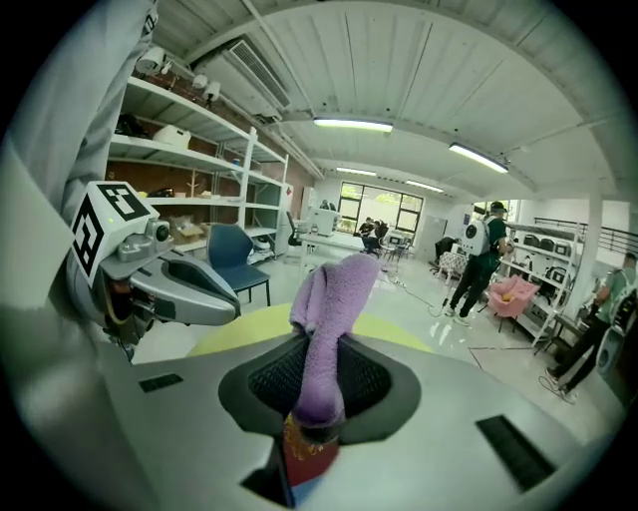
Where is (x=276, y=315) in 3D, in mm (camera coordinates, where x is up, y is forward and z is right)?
(-171, 403, -133)

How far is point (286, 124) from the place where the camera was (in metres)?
2.454

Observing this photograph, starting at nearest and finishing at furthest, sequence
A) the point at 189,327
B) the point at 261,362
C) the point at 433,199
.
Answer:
the point at 261,362, the point at 189,327, the point at 433,199

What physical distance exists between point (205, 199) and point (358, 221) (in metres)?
4.793

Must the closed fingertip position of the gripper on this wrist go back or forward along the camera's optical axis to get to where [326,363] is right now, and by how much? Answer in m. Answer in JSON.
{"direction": "back", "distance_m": 0.023}

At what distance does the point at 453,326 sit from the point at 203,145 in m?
4.321

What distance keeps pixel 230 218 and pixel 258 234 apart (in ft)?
2.071

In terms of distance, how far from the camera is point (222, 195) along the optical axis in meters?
2.055

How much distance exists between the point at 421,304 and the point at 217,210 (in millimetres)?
3616

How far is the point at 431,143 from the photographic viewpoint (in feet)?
7.024

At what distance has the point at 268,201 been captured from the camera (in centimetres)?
281.8

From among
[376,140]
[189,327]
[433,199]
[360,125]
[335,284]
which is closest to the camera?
[335,284]

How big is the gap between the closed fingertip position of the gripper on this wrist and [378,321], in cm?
42.8

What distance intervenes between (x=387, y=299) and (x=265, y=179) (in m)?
2.693

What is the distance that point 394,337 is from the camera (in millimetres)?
388

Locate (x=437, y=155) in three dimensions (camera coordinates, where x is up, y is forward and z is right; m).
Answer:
(2.253, 2.453, 2.541)

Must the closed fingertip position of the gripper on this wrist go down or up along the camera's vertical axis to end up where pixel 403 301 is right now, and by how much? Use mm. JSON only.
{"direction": "down", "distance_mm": 684}

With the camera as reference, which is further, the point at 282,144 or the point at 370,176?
the point at 370,176

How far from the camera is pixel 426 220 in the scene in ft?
16.503

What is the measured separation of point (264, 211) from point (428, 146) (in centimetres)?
364.6

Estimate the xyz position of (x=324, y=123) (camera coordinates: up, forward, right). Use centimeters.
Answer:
(222.4, 200.6, 2.9)

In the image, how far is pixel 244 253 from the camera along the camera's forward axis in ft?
4.540

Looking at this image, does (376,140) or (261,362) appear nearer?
(261,362)

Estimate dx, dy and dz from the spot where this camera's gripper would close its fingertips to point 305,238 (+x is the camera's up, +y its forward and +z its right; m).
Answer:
(0.236, 1.352, -0.163)

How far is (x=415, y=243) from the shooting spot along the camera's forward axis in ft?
17.749

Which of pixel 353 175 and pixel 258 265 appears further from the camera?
pixel 353 175

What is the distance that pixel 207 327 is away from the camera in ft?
3.366
